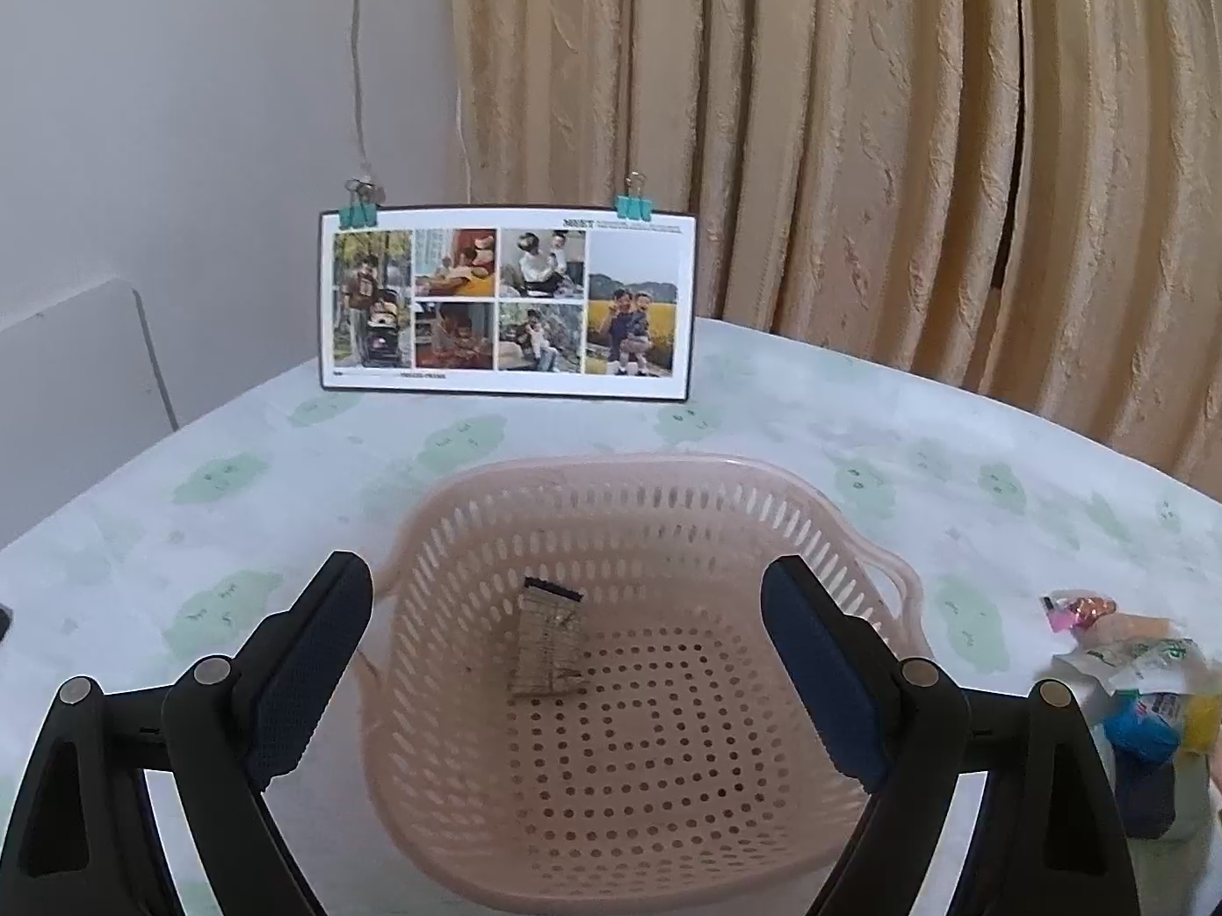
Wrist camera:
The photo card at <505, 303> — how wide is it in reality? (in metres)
My estimate is 0.139 metres.
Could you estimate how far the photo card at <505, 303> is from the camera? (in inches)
It's roughly 15.6 inches from the lens.
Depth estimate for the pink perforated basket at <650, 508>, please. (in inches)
Maybe 8.7 inches.
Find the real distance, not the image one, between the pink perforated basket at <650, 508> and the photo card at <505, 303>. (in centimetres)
I get 22.6 centimetres.
